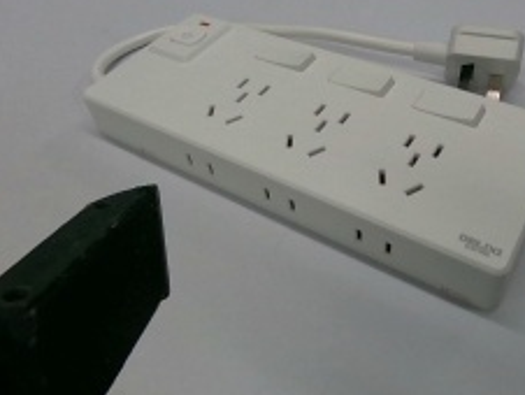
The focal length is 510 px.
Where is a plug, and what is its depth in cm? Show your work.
Position in the image: (484, 49)
Edge pixels: (447, 55), (518, 67)
Apparent span = √((518 − 447)² + (67 − 55)²) = 72 px
Actual span ≈ 3.4 cm
Depth = focal length × actual span ÷ apparent span = 510 × 3.4 ÷ 72 = 24.1 cm
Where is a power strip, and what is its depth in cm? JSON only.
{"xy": [391, 161], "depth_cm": 20.2}
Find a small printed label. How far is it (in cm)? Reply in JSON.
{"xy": [477, 247], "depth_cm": 17.3}
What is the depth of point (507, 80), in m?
0.250
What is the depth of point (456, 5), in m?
0.328
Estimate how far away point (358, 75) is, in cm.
23.9
